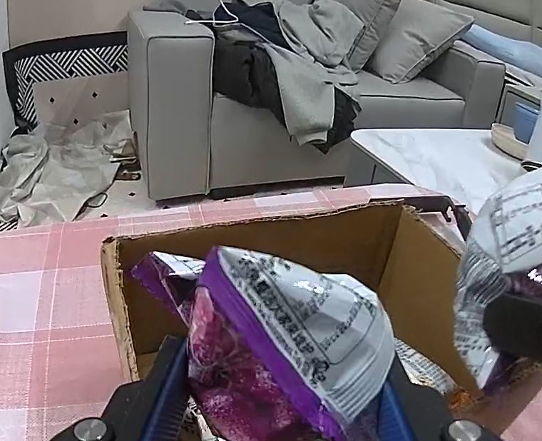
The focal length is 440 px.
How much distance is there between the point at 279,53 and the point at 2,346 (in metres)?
1.52

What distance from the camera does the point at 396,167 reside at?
1031 mm

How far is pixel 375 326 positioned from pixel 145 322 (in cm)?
27.5

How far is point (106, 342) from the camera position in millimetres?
369

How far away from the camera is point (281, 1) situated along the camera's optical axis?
2131 mm

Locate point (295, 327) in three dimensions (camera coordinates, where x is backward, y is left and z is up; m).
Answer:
(-0.096, -0.005, -0.024)

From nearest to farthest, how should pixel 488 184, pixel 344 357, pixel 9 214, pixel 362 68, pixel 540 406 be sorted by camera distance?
pixel 344 357 → pixel 540 406 → pixel 488 184 → pixel 9 214 → pixel 362 68

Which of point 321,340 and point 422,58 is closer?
point 321,340

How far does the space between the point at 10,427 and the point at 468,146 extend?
1.40 meters

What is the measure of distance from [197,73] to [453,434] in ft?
5.12

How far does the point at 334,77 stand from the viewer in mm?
1763

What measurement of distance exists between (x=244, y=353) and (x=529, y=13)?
3836 millimetres

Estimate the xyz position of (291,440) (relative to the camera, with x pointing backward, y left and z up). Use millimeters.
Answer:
(-105, -5, -57)

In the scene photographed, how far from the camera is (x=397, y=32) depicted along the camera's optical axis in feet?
6.64

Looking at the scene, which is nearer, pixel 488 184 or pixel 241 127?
pixel 488 184

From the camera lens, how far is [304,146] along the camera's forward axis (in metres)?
1.87

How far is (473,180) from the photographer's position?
3.512ft

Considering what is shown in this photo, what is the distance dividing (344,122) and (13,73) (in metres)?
1.72

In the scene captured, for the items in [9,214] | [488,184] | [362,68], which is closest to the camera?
[488,184]

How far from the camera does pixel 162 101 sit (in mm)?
1519

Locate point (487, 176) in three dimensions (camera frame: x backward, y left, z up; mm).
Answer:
(-1108, -595, 124)

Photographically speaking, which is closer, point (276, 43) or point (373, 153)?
point (373, 153)

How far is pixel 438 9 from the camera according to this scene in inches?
78.04
